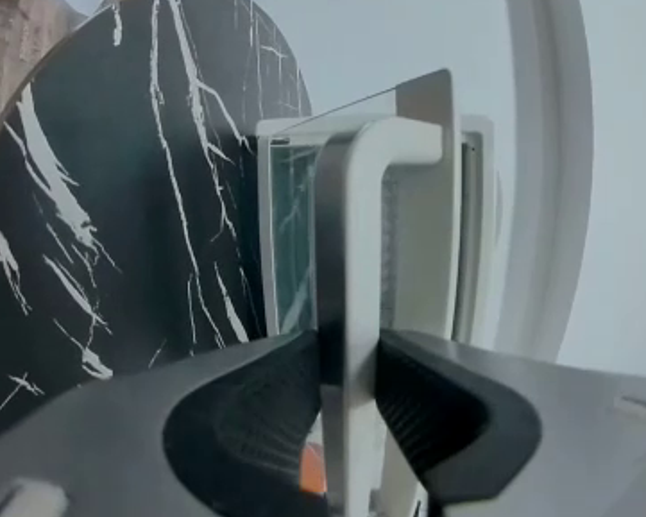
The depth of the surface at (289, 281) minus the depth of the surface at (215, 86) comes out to 3.4 in.
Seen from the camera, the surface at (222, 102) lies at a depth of 9.0 in.
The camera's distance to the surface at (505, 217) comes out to 28.4 in.
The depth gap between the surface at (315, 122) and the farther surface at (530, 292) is 21.5 in.
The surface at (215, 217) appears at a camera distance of 9.5 in.
